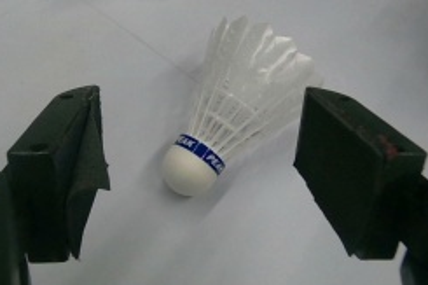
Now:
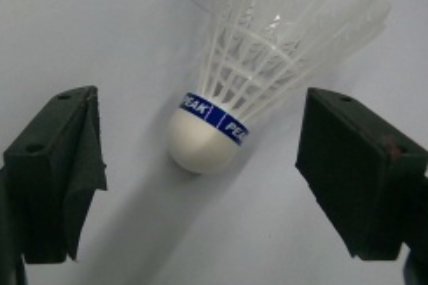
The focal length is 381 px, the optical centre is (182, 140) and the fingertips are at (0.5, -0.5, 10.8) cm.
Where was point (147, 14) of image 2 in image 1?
[153, 82]
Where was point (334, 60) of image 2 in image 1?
[285, 115]
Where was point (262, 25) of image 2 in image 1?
[235, 88]
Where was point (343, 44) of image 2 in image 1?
[291, 103]
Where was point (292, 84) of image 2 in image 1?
[256, 131]
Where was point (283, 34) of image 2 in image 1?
[250, 94]
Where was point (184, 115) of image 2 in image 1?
[177, 149]
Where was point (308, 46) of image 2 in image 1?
[267, 103]
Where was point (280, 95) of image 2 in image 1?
[247, 138]
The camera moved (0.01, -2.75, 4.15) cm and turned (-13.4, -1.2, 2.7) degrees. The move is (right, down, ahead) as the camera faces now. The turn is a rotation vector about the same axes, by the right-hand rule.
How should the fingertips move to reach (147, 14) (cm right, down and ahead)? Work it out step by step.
In image 1: (153, 82)
Lens distortion: small
Corrected for the turn = (153, 82) rotated by (13.4, 1.2, -2.7) degrees = (154, -13)
Shift in y = -13 - 14 = -27 px
Pixels from centre = -13 - 140 = -153 px
Depth = (focal length * move down - pixels from centre * move ahead) / shift = (381 * (-2.75) - (-153) * 4.15) / (-27) = (-1047.75 - (-634.95)) / (-27) = -412.8 / (-27) = 15.3 cm
Right of the camera = (x - centre x) * depth / focal length = (147 - 182) * 15.3 / 381 = -1.4 cm
Down from the camera = (y - centre y) * depth / focal length = (14 - 140) * 15.3 / 381 = -5.1 cm
From the fingertips = (right, down, depth) - fingertips = (-1.4, -5.1, 15.3) - (0.5, -0.5, 10.8) = (-1.9, -4.6, 4.5) cm
Between the fingers? no
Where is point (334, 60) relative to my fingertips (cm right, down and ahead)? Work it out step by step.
In image 1: (285, 115)
Lens distortion: small
Corrected for the turn = (285, 115) rotated by (13.4, 1.2, -2.7) degrees = (295, 17)
Shift in y = 17 - 60 = -43 px
Pixels from centre = 17 - 140 = -123 px
Depth = (focal length * move down - pixels from centre * move ahead) / shift = (381 * (-2.75) - (-123) * 4.15) / (-43) = (-1047.75 - (-510.45)) / (-43) = -537.3 / (-43) = 12.5 cm
Right of the camera = (x - centre x) * depth / focal length = (334 - 182) * 12.5 / 381 = 5.0 cm
Down from the camera = (y - centre y) * depth / focal length = (60 - 140) * 12.5 / 381 = -2.6 cm
From the fingertips = (right, down, depth) - fingertips = (5.0, -2.6, 12.5) - (0.5, -0.5, 10.8) = (4.5, -2.1, 1.7) cm
Between the fingers? no
